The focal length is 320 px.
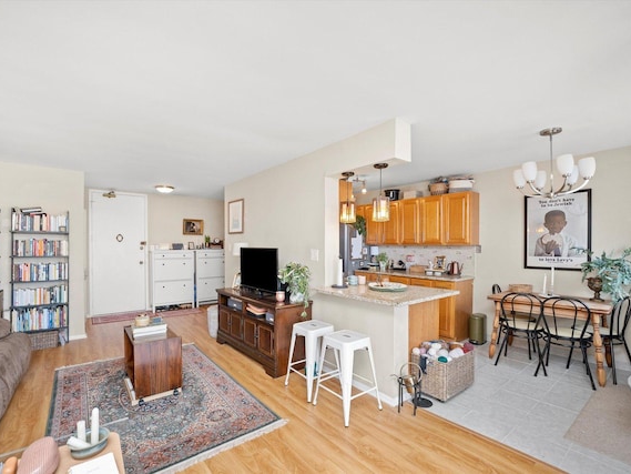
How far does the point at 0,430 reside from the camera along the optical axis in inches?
88.2

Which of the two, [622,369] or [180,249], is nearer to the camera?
[622,369]

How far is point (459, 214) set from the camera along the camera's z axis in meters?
4.71

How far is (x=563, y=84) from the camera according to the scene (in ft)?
7.05

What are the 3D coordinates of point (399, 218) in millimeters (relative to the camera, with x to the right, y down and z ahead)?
(1405, -316, 5465)

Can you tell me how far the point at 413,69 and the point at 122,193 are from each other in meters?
5.91

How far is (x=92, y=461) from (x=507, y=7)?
8.56 ft

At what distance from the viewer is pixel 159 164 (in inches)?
164

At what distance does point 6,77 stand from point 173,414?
8.48 ft

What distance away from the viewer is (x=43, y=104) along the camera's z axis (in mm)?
2343

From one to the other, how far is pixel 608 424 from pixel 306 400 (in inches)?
89.3

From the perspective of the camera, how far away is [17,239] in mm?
4085

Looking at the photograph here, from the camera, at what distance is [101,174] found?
15.3 feet

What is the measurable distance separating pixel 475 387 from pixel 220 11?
348 centimetres

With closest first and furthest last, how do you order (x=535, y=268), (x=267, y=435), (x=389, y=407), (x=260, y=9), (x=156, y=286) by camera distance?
(x=260, y=9) → (x=267, y=435) → (x=389, y=407) → (x=535, y=268) → (x=156, y=286)

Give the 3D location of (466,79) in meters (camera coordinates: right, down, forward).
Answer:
(0.95, -0.99, 2.07)

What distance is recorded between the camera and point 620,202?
3642 mm

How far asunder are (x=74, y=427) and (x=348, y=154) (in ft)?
10.4

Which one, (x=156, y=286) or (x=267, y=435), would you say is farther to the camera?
(x=156, y=286)

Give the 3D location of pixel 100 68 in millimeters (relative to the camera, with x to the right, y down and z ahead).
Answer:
(-1274, -996, 1867)

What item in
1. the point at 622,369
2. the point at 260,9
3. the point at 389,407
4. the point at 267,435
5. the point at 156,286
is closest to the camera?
the point at 260,9

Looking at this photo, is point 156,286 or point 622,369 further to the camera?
point 156,286

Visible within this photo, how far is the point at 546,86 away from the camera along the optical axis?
2156mm
